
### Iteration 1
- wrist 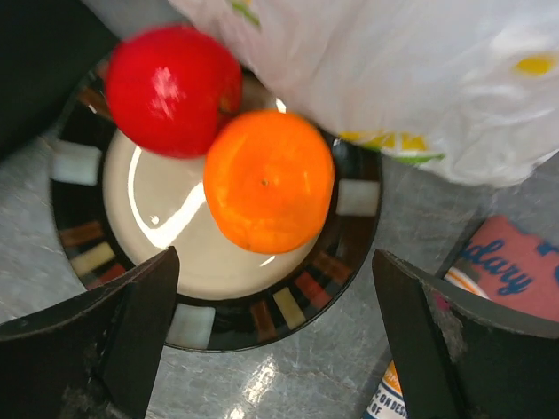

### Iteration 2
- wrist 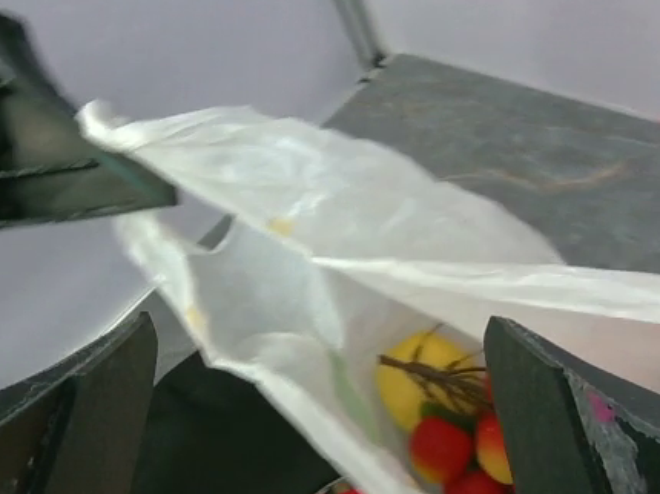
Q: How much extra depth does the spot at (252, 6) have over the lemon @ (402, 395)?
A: 0.318 m
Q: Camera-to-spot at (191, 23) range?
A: 0.670 m
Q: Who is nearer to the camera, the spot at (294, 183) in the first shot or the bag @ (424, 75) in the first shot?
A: the bag @ (424, 75) in the first shot
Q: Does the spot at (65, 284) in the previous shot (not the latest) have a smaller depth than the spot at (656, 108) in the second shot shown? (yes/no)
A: yes
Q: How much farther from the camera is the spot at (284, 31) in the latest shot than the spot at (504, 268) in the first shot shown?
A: 0.521 m
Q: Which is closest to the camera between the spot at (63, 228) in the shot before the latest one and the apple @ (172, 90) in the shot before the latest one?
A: the apple @ (172, 90) in the shot before the latest one
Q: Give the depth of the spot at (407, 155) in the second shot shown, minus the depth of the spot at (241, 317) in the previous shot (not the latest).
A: 0.430 m
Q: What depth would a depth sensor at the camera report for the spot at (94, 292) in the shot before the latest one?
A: 0.098 m
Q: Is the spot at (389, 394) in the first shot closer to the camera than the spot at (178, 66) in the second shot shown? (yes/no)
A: yes
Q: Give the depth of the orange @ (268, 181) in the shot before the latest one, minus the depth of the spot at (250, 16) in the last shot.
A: -0.523 m
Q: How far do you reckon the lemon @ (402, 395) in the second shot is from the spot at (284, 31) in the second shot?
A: 0.522 m
